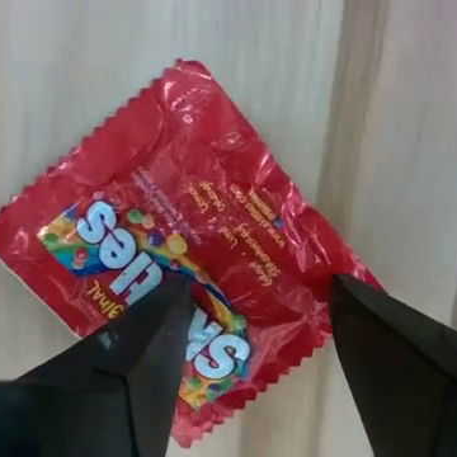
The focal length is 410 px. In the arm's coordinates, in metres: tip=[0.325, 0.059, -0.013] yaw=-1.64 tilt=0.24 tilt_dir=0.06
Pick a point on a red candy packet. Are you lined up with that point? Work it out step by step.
Red candy packet: pixel (174, 248)
Going straight down, the gripper lands at: (269, 295)
Error right in the picture ≈ -0.023 m
Error up in the picture ≈ 0.015 m
Picture right, in the arm's axes = (cos(yaw), sin(yaw)) = (cos(-1.64), sin(-1.64)) = (-0.069, -0.998)
Picture up, in the arm's axes = (-sin(yaw), cos(yaw)) = (0.998, -0.069)
Move = error right × picture right + error up × picture up = -0.023 × (-0.069, -0.998) + 0.015 × (0.998, -0.069) = (0.017, 0.022) m
Target = tip + move = (0.325, 0.059) + (0.017, 0.022) = (0.342, 0.081) m
Distance to move = √(0.017² + 0.022²) = 0.028 m
Lined up (within 0.02 m)? 0.028 ≥ 0.02, so no
